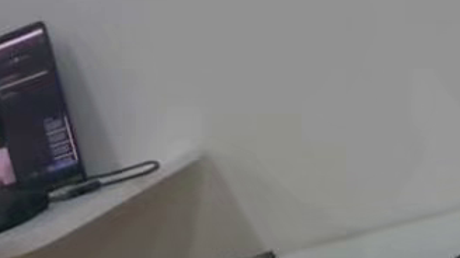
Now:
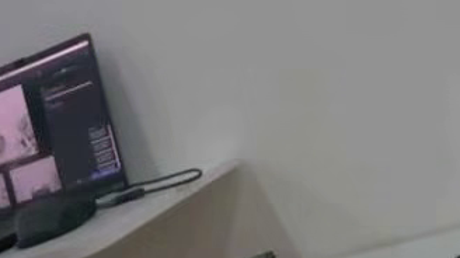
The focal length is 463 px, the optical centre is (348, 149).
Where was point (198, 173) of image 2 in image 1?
[155, 165]
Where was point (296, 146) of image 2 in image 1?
[258, 138]
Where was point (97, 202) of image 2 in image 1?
[50, 195]
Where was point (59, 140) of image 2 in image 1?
[13, 132]
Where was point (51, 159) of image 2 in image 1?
[4, 150]
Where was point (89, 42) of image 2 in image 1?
[43, 31]
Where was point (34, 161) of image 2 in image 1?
out of view
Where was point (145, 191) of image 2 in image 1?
[101, 183]
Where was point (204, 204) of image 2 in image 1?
[165, 196]
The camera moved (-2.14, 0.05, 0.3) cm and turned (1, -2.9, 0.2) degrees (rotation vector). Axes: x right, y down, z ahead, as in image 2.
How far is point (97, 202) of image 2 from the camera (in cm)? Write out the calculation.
Match in image 1: (50, 195)
Lens distortion: small
With the camera's turn undone = (50, 195) rotated by (-1, 2.9, -0.2) degrees = (82, 203)
Parallax in x = 82 − 97 = -15 px
Pixels from centre = 82 − 348 = -266 px
Depth = (focal length × move right − pixels from centre × move ahead) ÷ parallax = (463 × (-2.14) − (-266) × 0.3) ÷ (-15) = (-990.82 − (-79.8)) ÷ (-15) = -911.02 ÷ (-15) = 60.7 cm
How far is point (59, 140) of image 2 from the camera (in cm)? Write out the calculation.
Match in image 1: (13, 132)
Lens distortion: too large to triangulate
Depth by eye ≈ 74.3 cm
